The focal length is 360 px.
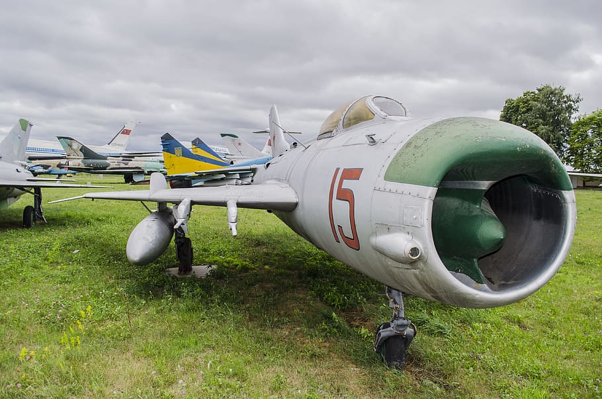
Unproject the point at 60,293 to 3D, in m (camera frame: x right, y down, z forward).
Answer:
(-3.56, 1.39, 5.27)

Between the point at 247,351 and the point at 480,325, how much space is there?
9.86ft

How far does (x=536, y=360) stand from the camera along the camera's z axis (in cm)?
374

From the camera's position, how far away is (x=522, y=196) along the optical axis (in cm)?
316

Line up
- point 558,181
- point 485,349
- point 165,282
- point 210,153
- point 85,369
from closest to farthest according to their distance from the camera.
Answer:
point 558,181 < point 85,369 < point 485,349 < point 165,282 < point 210,153

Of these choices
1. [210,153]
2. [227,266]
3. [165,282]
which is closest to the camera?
[165,282]

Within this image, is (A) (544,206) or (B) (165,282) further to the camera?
(B) (165,282)

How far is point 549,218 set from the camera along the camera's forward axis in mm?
2857

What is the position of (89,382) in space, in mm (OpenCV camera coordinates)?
(-1862, 1608, 3139)

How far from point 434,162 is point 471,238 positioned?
2.47ft

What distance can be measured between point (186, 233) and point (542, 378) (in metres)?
4.66

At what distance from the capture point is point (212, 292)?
5492 millimetres

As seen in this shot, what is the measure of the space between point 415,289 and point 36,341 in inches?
157

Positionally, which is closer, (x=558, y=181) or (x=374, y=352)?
(x=558, y=181)

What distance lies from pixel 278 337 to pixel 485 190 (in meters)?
2.72

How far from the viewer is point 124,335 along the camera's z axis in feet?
13.2

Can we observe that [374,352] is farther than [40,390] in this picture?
Yes

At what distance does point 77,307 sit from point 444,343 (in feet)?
15.3

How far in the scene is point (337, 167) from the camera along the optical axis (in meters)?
3.45

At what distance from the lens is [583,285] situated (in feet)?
20.8

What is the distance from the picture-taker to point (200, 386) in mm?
3146

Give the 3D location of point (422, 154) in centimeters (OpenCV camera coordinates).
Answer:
(85, -32, 250)

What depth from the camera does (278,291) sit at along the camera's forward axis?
5742mm
